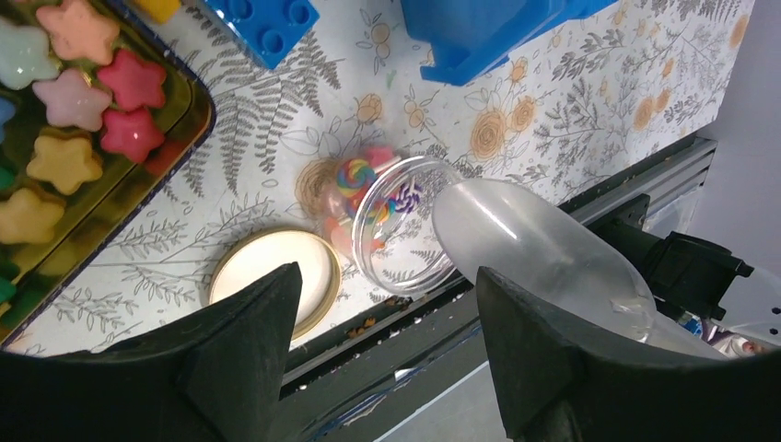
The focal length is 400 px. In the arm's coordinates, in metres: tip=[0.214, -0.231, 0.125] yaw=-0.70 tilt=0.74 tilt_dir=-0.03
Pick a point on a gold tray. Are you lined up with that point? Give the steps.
Gold tray: pixel (39, 266)
Going straight down, the gripper lands at: (275, 189)
Gap right in the picture ≈ -0.113 m
Gap up in the picture ≈ -0.012 m
Picture right, in the arm's axes = (cos(yaw), sin(yaw)) = (cos(-0.70), sin(-0.70)) = (0.765, -0.644)
Picture up, in the arm's axes = (-sin(yaw), cos(yaw)) = (0.644, 0.765)
Move = gap right · picture right + gap up · picture up = -0.113 · (0.765, -0.644) + (-0.012) · (0.644, 0.765) = (-0.094, 0.064) m
Goal = tip + move = (0.214, -0.231) + (-0.094, 0.064) = (0.120, -0.167) m
Distance to move = √((-0.094)² + 0.064²) = 0.114 m
Lined up (within 0.02 m)? 0.114 ≥ 0.02, so no
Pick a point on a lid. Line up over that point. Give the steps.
Lid: pixel (274, 248)
Going straight down, the gripper lands at: (275, 189)
Gap right in the picture ≈ -0.006 m
Gap up in the picture ≈ -0.036 m
Picture right, in the arm's axes = (cos(yaw), sin(yaw)) = (cos(-0.70), sin(-0.70)) = (0.765, -0.644)
Picture up, in the arm's axes = (-sin(yaw), cos(yaw)) = (0.644, 0.765)
Move = gap right · picture right + gap up · picture up = -0.006 · (0.765, -0.644) + (-0.036) · (0.644, 0.765) = (-0.028, -0.024) m
Goal = tip + move = (0.214, -0.231) + (-0.028, -0.024) = (0.186, -0.255) m
Distance to move = √((-0.028)² + (-0.024)²) = 0.037 m
Lined up already (within 0.02 m)? 0.037 ≥ 0.02, so no
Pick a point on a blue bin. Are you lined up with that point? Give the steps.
Blue bin: pixel (472, 29)
Going straight down, the gripper lands at: (275, 189)
Gap right in the picture ≈ 0.082 m
Gap up in the picture ≈ 0.085 m
Picture right, in the arm's axes = (cos(yaw), sin(yaw)) = (cos(-0.70), sin(-0.70)) = (0.765, -0.644)
Picture up, in the arm's axes = (-sin(yaw), cos(yaw)) = (0.644, 0.765)
Move = gap right · picture right + gap up · picture up = 0.082 · (0.765, -0.644) + 0.085 · (0.644, 0.765) = (0.117, 0.012) m
Goal = tip + move = (0.214, -0.231) + (0.117, 0.012) = (0.331, -0.219) m
Distance to move = √(0.117² + 0.012²) = 0.118 m
Lined up (within 0.02 m)? 0.118 ≥ 0.02, so no
